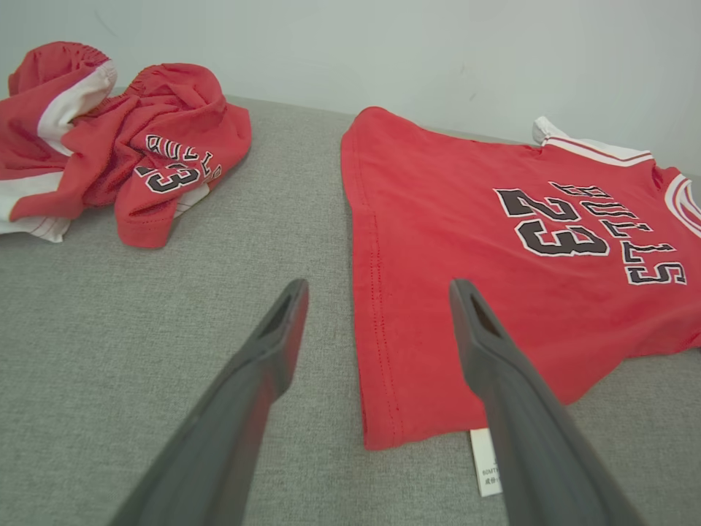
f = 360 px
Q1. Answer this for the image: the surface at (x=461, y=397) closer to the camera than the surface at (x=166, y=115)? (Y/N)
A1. Y.

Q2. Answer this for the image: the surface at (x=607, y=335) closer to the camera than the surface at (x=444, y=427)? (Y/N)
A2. N.

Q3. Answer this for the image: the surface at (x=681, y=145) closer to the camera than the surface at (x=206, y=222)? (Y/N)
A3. N.

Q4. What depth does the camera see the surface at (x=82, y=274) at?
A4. 8.6 in.

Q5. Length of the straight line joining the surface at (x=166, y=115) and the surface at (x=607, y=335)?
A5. 13.5 in.

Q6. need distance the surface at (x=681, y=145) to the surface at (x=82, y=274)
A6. 36.9 in.

